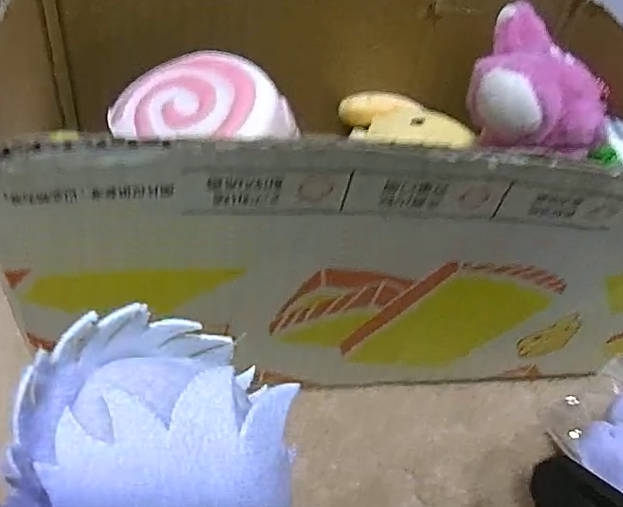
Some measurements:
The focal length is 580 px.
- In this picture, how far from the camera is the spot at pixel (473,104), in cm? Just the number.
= 17.8
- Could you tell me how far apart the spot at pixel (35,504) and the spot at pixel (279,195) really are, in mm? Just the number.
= 78
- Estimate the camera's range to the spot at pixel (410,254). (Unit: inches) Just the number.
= 5.9
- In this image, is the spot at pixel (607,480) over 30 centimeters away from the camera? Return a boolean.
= false
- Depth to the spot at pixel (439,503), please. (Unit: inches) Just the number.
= 7.2
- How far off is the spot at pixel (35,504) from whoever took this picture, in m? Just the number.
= 0.078
